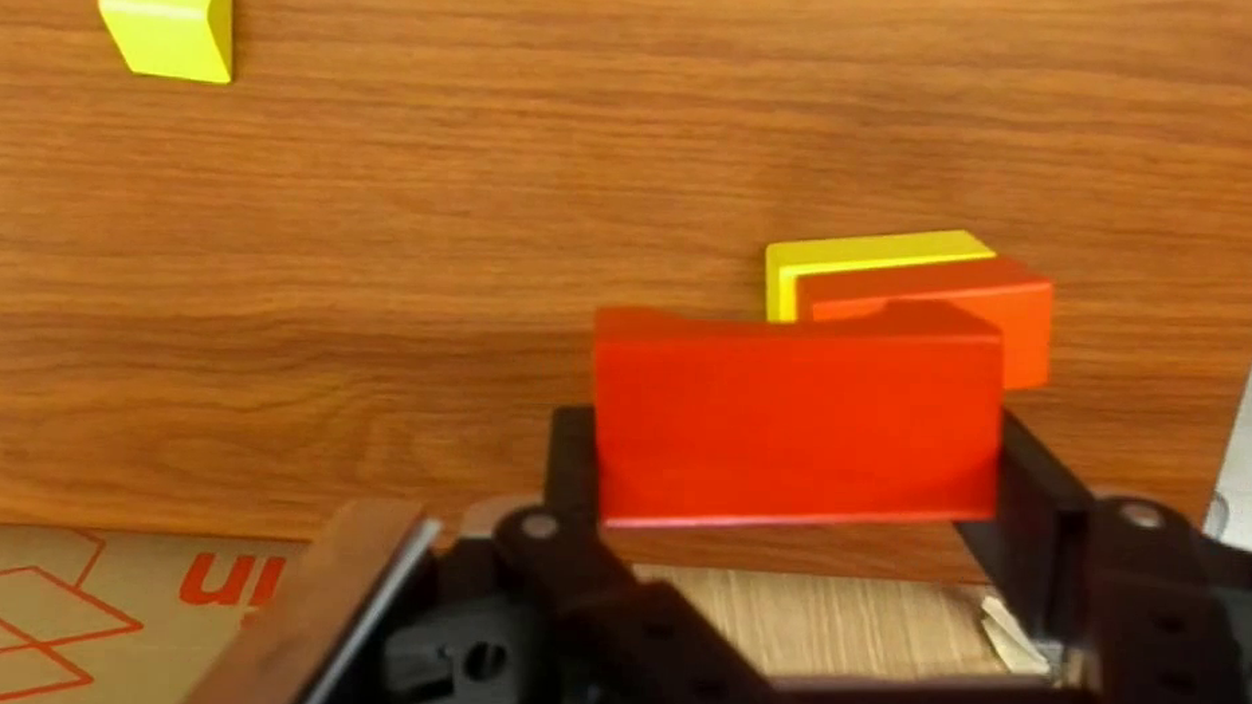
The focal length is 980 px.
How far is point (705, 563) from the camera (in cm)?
36.1
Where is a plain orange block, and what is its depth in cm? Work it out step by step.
Position in the image: (808, 420)
Edge pixels: (596, 418), (1000, 410)
Span in the image = √((1000 - 596)² + (418 - 410)²) = 404 px
Real span ≈ 6.0 cm
Distance = focal length · real span / span in the image = 980 · 6.0 / 404 = 14.6 cm
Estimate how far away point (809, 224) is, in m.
0.309
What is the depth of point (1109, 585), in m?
0.103
